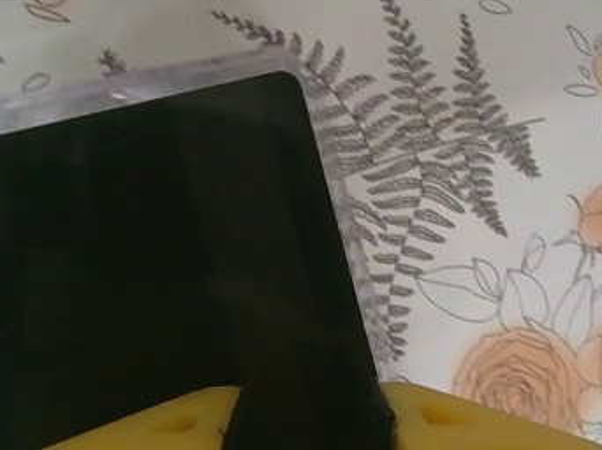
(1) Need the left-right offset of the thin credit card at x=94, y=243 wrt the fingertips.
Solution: 3 centimetres left
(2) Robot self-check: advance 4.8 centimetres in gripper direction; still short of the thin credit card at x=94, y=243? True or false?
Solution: false
